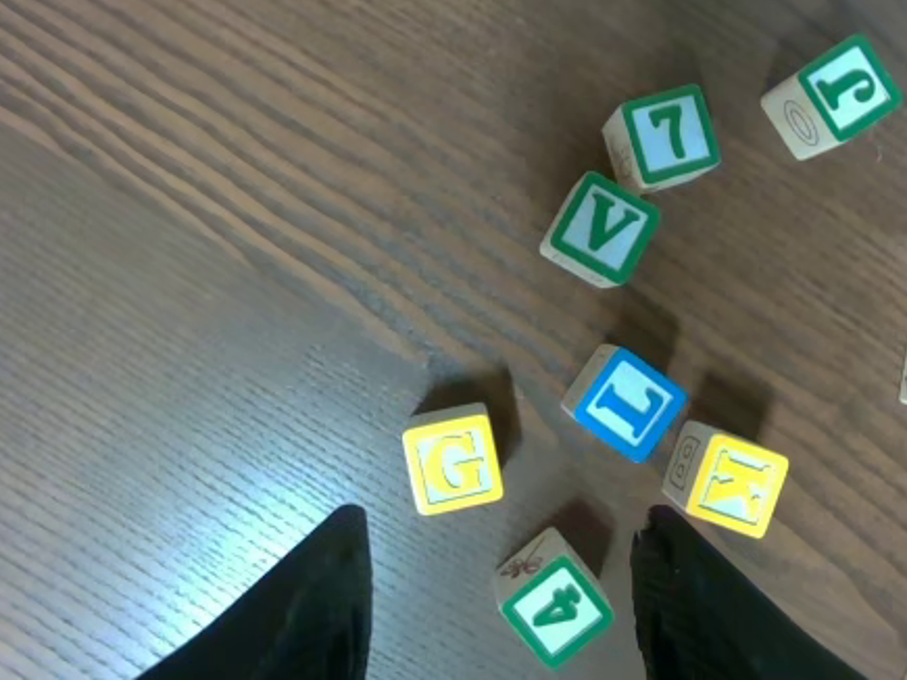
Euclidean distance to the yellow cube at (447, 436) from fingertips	13.6 centimeters
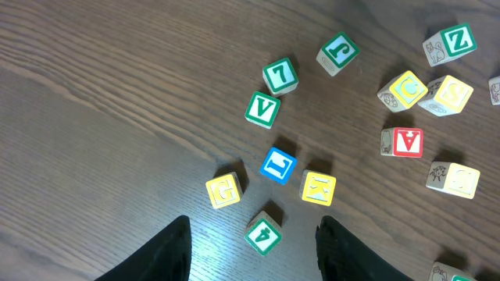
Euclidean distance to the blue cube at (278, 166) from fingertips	16.9 centimeters
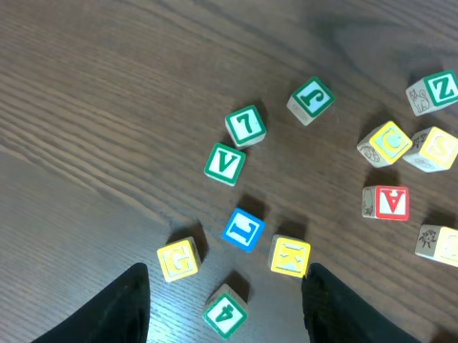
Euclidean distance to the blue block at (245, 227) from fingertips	17.9 centimeters
